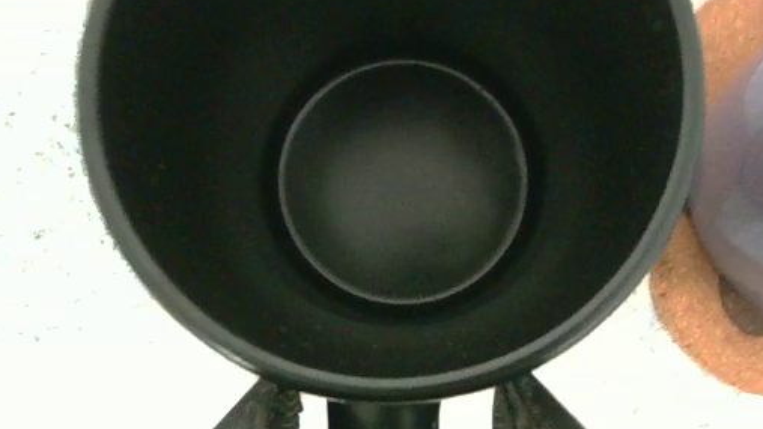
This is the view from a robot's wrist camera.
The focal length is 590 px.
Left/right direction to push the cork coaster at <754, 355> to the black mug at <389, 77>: left.
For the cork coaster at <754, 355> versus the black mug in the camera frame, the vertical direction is down.
